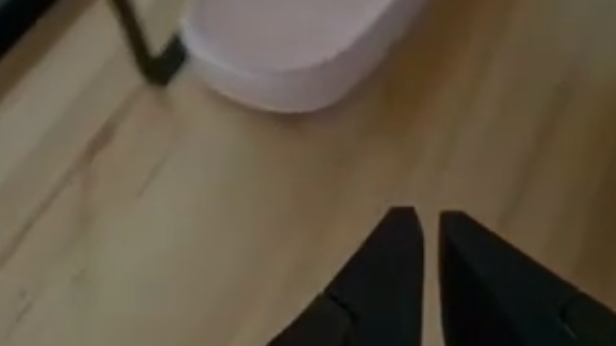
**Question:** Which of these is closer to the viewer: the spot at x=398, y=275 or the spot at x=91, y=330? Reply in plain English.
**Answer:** The closer one is the spot at x=398, y=275.

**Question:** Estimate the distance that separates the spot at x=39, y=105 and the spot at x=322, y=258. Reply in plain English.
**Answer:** Looks like 138 millimeters.

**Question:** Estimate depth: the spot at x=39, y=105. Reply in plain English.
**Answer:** About 284 millimeters.

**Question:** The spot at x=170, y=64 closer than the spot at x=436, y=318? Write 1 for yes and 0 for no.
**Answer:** 0

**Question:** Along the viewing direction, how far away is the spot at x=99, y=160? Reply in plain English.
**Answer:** Estimated at 268 millimeters.

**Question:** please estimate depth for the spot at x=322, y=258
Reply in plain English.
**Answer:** Its depth is about 239 millimeters.

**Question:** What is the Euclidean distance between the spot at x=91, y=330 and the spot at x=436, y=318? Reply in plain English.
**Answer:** approx 117 millimeters

